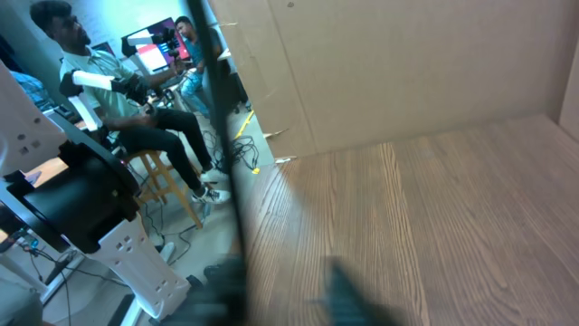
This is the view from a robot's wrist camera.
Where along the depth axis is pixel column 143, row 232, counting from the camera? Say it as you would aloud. Thirty-five centimetres.
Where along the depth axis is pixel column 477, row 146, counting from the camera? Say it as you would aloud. Seventy-four centimetres.
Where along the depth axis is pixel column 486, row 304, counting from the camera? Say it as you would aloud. Forty-five centimetres.
